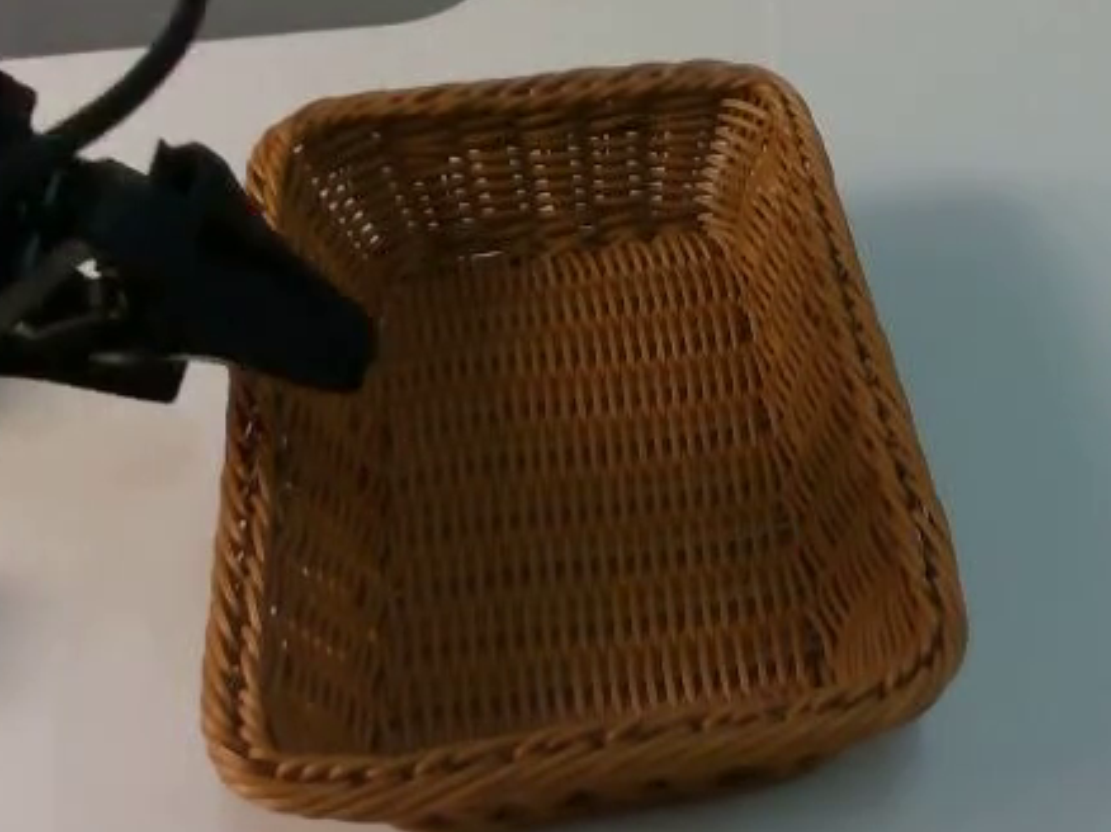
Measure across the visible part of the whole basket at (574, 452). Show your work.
Physical size ≈ 19.9 cm
Opposite edges: (222, 486), (908, 411)
Apparent size = √((908 − 222)² + (486 − 411)²) = 690 px
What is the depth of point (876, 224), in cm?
61.5
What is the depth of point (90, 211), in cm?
35.6
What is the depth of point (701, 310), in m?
0.577
